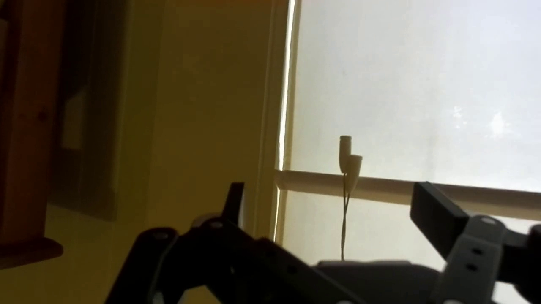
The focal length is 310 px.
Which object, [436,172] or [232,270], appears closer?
[232,270]

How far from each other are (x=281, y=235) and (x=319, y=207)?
1.88 inches

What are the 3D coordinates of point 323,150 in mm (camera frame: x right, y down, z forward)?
(48, -3, 291)

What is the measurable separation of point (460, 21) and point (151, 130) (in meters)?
0.34

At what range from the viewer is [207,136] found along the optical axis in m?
0.33

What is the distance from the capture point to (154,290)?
0.272ft

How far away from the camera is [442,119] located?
249 millimetres

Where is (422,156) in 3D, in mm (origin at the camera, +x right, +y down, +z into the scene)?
(123, 3, 253)

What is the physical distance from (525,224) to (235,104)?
25.6 cm

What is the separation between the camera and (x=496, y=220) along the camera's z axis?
11.6 cm

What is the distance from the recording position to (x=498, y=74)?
23.5cm

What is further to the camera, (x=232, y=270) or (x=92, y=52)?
(x=92, y=52)

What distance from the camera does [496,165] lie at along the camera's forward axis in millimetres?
232

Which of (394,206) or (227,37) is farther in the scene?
(227,37)

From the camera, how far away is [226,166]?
31.4cm

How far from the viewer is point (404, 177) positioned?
25.8cm

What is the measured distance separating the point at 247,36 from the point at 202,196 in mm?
171

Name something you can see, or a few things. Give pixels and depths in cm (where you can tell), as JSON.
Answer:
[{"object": "cord", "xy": [343, 228]}, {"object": "wooden post", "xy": [27, 118], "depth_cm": 32.6}]
